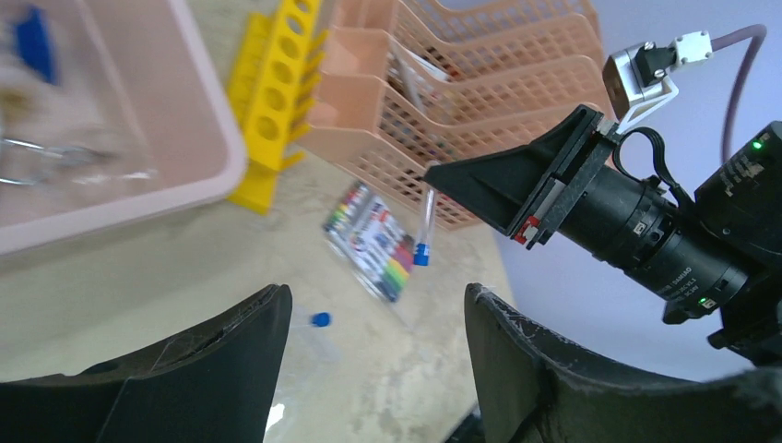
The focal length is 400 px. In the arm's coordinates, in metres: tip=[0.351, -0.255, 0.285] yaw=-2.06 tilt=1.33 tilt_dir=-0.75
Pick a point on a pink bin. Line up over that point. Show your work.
Pink bin: at (139, 88)
Going straight down, the gripper lands at: (150, 341)
Offset right in the picture ≈ -0.065 m
Offset up in the picture ≈ 0.174 m
Picture right, in the arm's axes = (cos(yaw), sin(yaw)) = (cos(-2.06), sin(-2.06)) = (-0.470, -0.883)
Picture up, in the arm's axes = (-sin(yaw), cos(yaw)) = (0.883, -0.470)
Move = offset right * picture right + offset up * picture up = -0.065 * (-0.470, -0.883) + 0.174 * (0.883, -0.470) = (0.184, -0.024) m
Target = tip + move = (0.351, -0.255) + (0.184, -0.024) = (0.535, -0.279) m
Distance to move = sqrt(0.184^2 + (-0.024)^2) = 0.186 m
Lined up before moving (within 0.02 m)? 0.186 >= 0.02, so no
